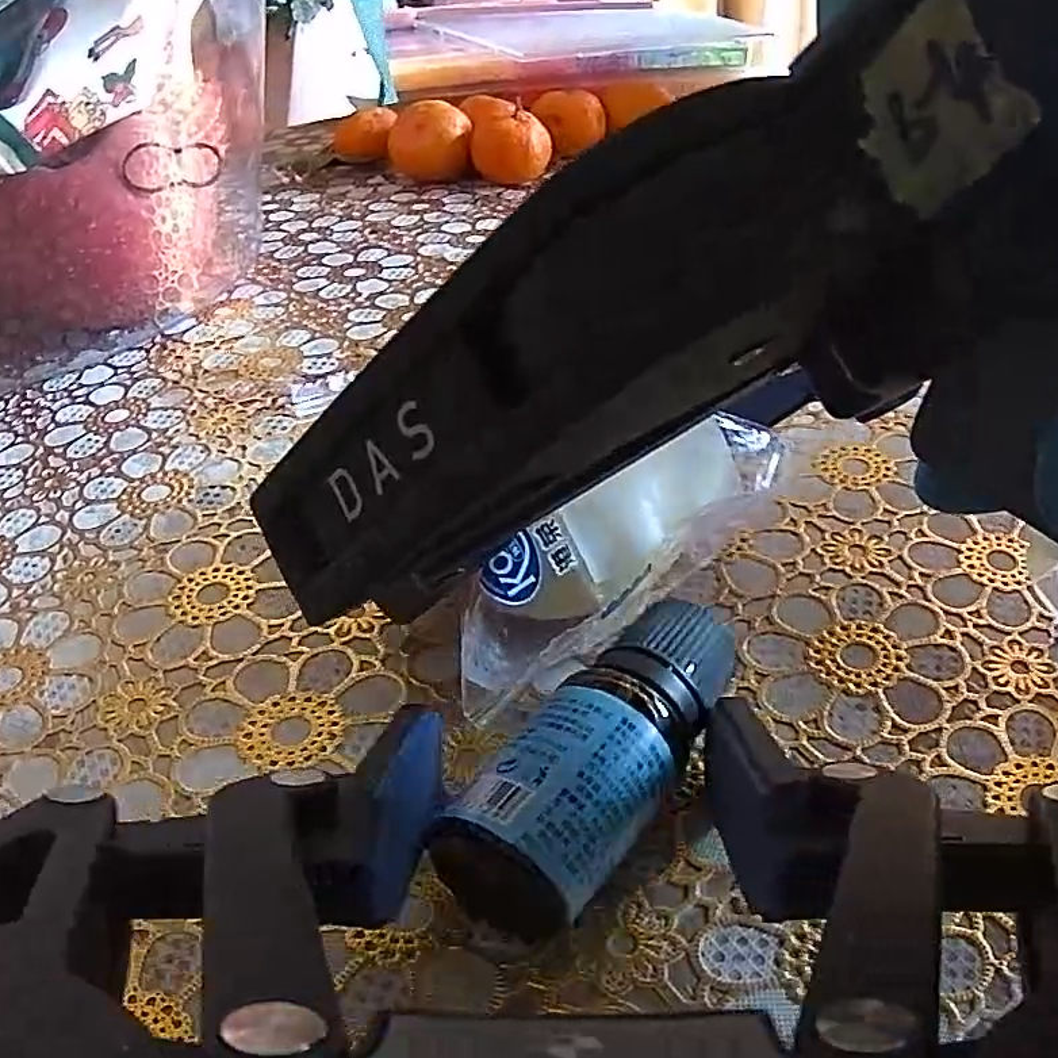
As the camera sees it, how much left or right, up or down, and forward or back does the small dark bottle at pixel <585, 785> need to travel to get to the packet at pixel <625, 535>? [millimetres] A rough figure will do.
right: 7 mm, up: 30 mm and forward: 42 mm

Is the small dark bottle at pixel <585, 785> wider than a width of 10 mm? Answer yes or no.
yes

